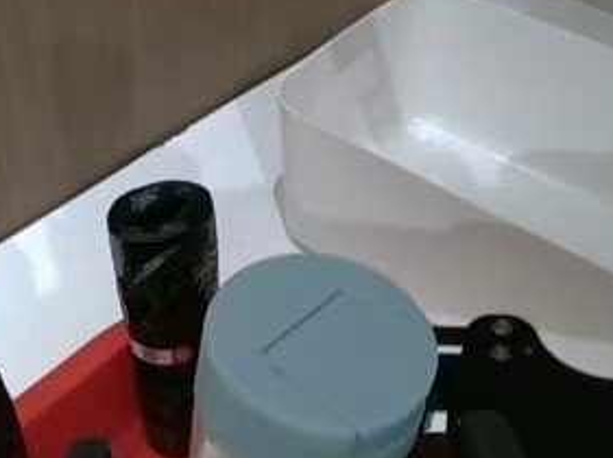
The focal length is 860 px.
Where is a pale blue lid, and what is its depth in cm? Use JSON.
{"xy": [317, 358], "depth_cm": 17.3}
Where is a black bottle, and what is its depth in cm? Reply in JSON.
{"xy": [160, 225], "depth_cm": 37.0}
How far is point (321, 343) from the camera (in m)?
0.176
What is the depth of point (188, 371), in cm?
41.4
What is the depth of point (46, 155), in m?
0.585
